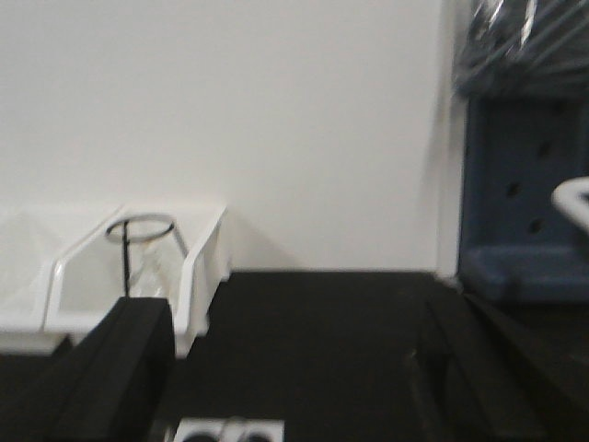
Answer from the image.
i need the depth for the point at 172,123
about 65.1 centimeters
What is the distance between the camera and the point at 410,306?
about 61.6 centimeters
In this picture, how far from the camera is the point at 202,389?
about 48.4 centimeters
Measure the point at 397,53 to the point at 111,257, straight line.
about 47.0 centimeters
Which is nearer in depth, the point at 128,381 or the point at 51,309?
the point at 128,381
